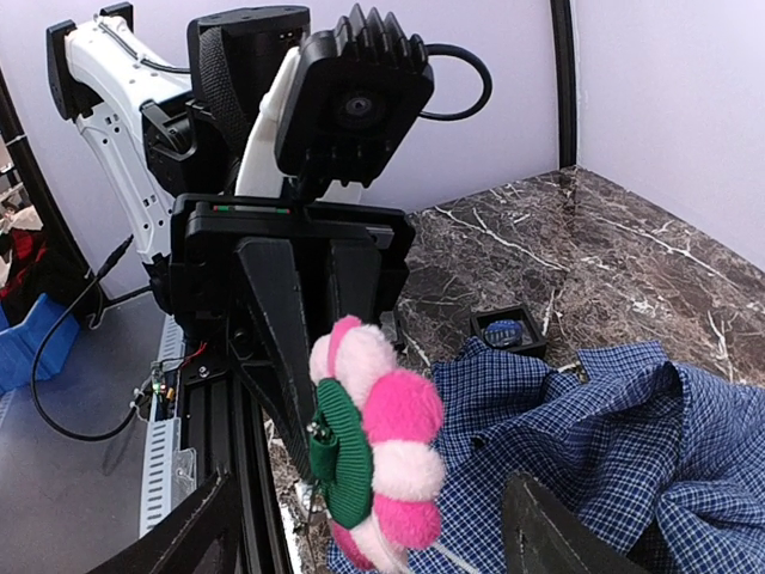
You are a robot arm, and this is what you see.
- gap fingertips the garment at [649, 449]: 21.4 cm.
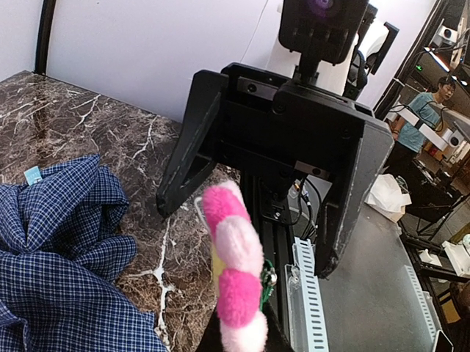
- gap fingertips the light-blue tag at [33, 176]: 27.5 cm.
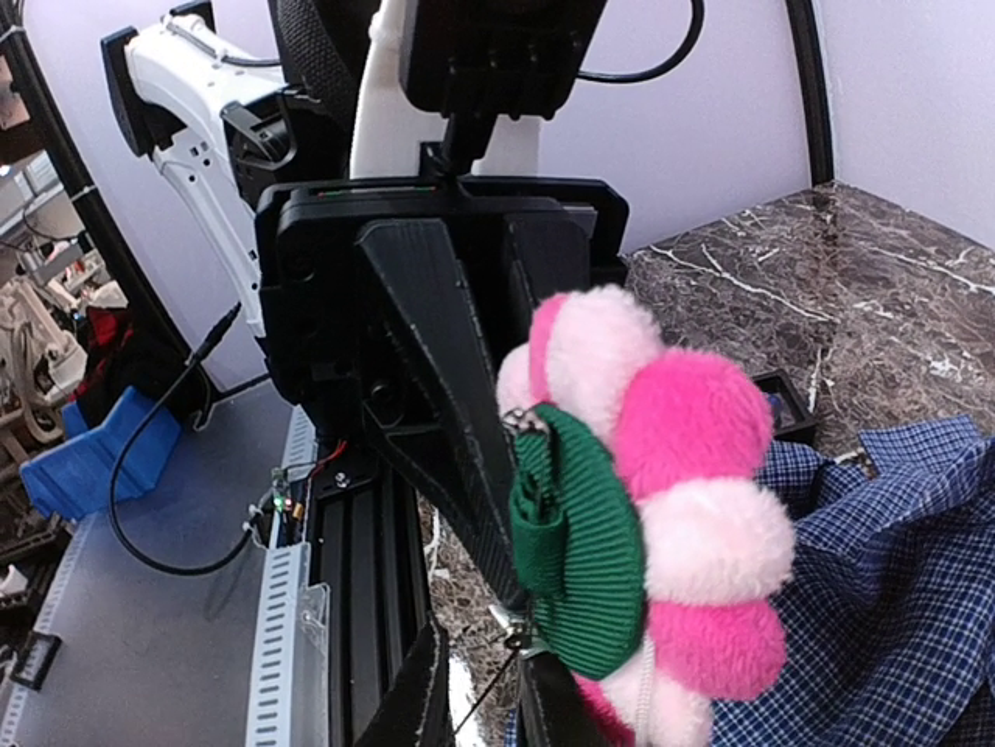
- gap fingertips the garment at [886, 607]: 21.6 cm.
